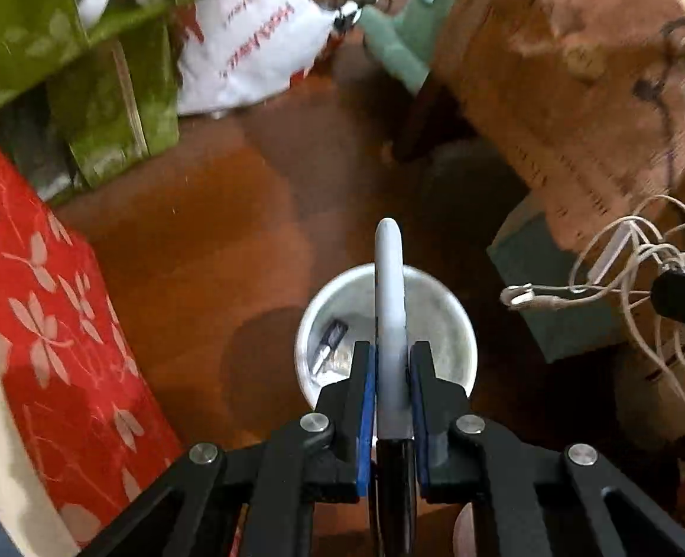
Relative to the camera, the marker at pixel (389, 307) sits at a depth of 12 cm.
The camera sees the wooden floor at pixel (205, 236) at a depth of 53 cm.
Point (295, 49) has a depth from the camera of 57 cm.
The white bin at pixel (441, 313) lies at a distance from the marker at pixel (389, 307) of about 28 cm.
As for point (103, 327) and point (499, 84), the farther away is point (103, 327).
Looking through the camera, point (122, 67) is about 36 cm away.
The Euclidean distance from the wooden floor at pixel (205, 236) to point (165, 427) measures 29 cm.
